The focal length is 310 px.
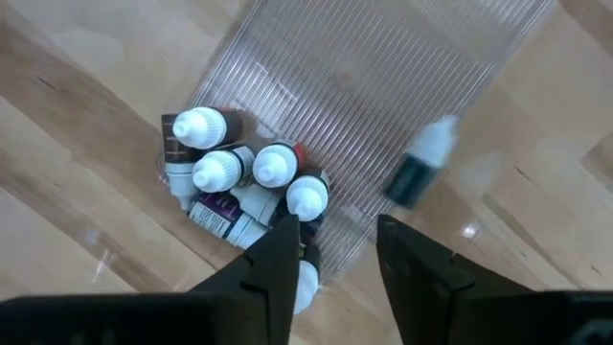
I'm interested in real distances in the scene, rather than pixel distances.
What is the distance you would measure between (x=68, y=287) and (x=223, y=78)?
0.163 metres

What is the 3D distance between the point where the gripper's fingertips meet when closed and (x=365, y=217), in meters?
0.063

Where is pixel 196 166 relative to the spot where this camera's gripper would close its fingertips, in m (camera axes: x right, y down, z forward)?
(-0.059, -0.022, 0.021)

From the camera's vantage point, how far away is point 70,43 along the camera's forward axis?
164 millimetres

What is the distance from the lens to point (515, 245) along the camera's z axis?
16.6cm

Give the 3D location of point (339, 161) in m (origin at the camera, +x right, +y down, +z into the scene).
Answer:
(0.015, -0.007, 0.165)

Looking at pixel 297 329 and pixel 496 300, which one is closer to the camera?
pixel 496 300

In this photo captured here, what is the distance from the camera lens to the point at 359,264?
0.175 metres

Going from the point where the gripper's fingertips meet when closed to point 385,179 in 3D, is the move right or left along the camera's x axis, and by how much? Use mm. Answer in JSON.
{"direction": "right", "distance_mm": 29}

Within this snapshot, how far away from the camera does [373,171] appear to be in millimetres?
165

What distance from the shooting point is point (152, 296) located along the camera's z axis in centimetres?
3.5

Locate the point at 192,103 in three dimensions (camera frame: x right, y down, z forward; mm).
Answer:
(-63, -37, 165)

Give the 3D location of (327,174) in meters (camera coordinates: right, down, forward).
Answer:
(0.008, 0.001, 0.167)

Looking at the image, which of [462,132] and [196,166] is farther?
[462,132]

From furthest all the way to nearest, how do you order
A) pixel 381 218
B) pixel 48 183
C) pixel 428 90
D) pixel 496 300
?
pixel 48 183
pixel 428 90
pixel 381 218
pixel 496 300

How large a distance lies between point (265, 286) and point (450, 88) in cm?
13.9

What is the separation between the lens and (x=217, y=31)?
15.7 centimetres

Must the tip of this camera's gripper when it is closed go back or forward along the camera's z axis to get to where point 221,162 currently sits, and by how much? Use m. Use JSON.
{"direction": "forward", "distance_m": 0.022}

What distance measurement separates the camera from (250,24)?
0.156 meters

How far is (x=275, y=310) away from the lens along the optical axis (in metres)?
0.066

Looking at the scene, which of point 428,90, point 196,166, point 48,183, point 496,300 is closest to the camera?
point 496,300

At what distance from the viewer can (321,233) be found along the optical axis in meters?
0.173

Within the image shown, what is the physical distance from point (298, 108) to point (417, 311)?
0.378ft

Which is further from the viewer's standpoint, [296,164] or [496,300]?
[296,164]

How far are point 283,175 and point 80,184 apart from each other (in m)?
0.133

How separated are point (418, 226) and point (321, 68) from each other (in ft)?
0.324

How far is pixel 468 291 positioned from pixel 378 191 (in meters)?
0.110
